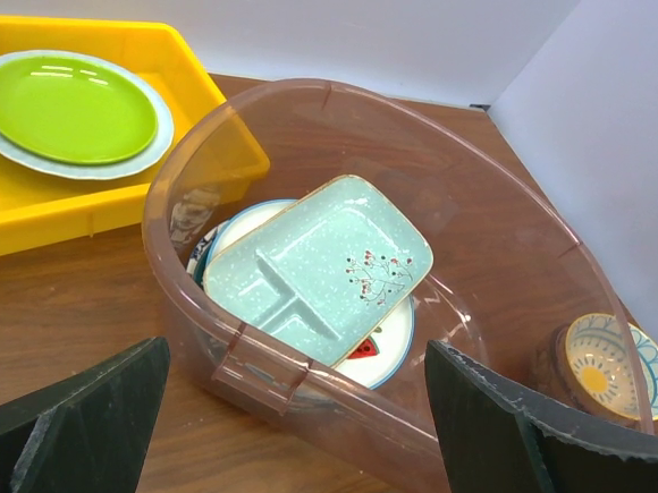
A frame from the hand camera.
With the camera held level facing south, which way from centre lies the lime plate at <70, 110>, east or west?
east
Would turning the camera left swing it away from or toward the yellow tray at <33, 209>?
toward
